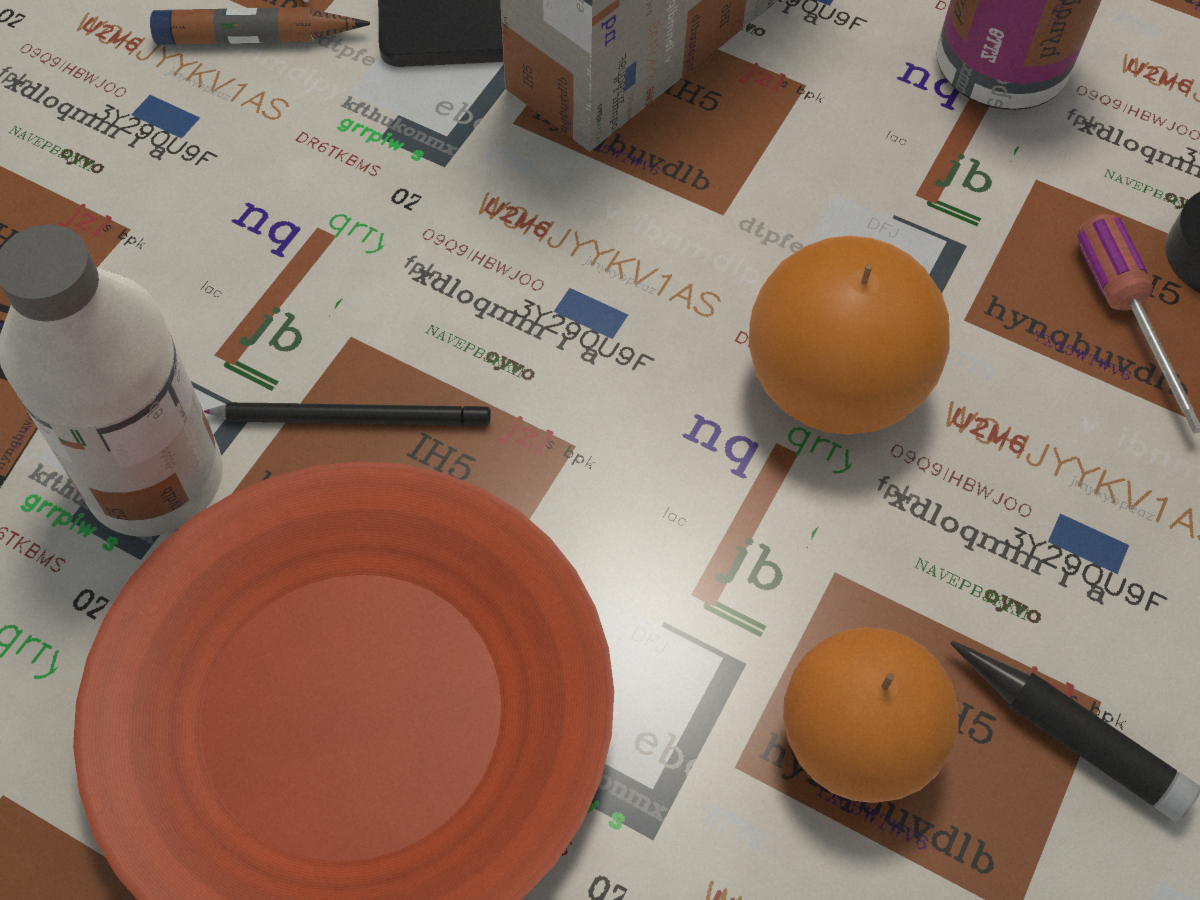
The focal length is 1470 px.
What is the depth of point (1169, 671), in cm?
57.6
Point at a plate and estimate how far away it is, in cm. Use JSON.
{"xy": [345, 697], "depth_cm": 56.0}
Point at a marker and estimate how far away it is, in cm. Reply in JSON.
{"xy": [246, 25], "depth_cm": 71.5}
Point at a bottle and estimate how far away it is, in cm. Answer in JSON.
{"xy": [105, 385], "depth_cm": 50.6}
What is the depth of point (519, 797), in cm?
53.6
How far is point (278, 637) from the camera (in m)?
0.57
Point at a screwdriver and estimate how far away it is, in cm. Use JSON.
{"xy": [1127, 288], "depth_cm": 64.3}
